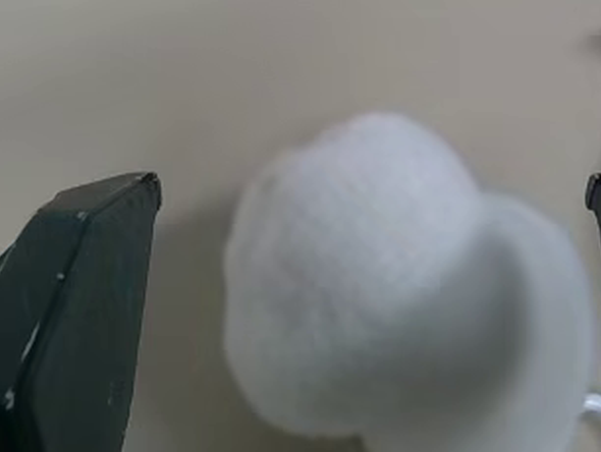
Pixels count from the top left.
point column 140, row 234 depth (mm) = 105
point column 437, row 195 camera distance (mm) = 117
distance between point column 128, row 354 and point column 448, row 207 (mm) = 52
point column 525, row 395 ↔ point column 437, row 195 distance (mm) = 32
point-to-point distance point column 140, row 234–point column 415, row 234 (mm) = 39
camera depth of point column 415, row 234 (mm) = 112
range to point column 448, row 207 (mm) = 117
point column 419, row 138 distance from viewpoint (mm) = 124
